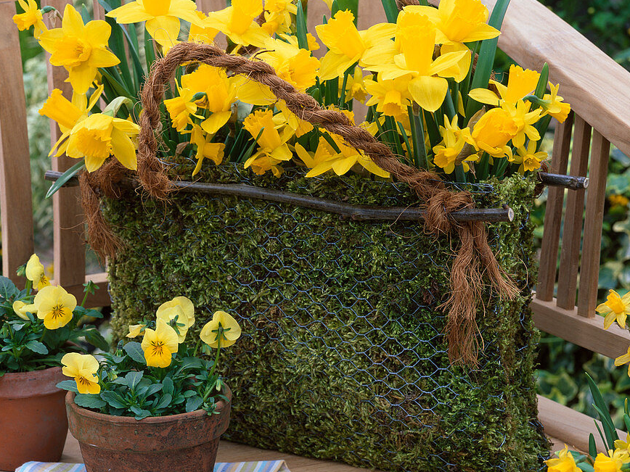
### What is the direct line distance between the terracotta pot located at (148, 460) and the moss bag located at (345, 322)? Round it.
19 cm.

### What is the direct line distance between the point at (281, 328) and the point at (273, 201)? Round it.
11 cm.

### What is the direct line distance between the point at (131, 244) and the point at (84, 48)? Round it.
19 cm.

### The moss bag located at (345, 322) closer than 56 cm to the lens? Yes or no?
No.

### Estimate the camera's range to the point at (273, 201). Round it.
96 cm.

### Guess how far the terracotta pot located at (148, 460) is from the lens. Round it.
89 cm.

### Is the point at (84, 48) at less than 47 cm from the camera? Yes or no?
No.

### Say the depth of the point at (131, 244). Round it.
104 cm.

